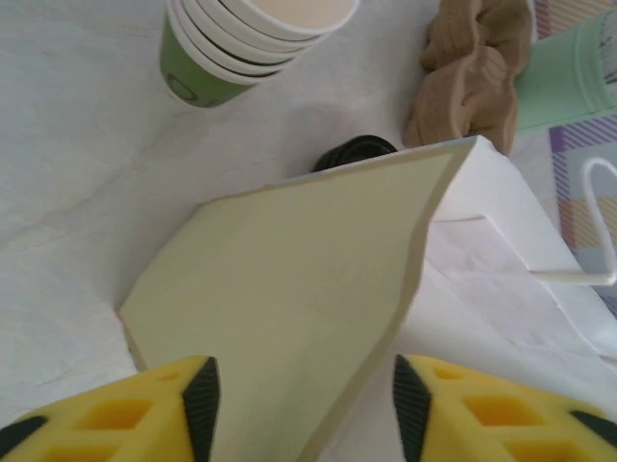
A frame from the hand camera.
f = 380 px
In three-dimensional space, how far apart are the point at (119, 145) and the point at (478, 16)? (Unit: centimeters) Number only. 42.0
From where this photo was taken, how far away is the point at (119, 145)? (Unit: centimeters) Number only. 29.6
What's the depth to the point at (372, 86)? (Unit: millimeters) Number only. 427
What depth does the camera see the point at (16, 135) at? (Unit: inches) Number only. 10.4
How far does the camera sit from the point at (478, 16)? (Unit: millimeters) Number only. 438
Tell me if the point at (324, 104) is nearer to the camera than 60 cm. yep
